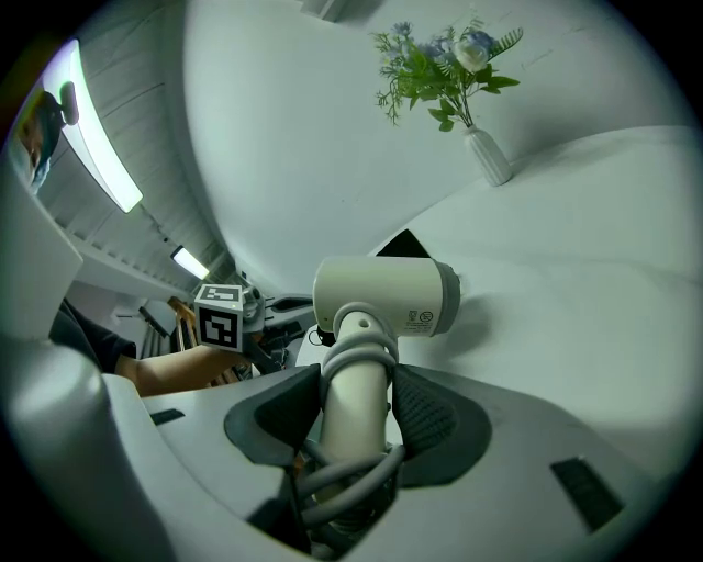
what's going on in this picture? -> a gripper is holding a pale hair dryer by its handle over a white surface, with a vase of flowers near the wall and a person's arm off to the left.
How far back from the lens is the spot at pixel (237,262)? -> 265.8 cm.
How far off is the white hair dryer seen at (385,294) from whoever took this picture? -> 12.5 cm.
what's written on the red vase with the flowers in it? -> the vase is white, not red
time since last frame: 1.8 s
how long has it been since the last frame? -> it's been 1.8 s since the last frame.
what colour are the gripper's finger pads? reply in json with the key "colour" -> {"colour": "black"}
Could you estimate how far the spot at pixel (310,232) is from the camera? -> 92.8 cm.
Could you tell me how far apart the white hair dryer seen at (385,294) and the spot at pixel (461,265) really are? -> 18.0 cm.
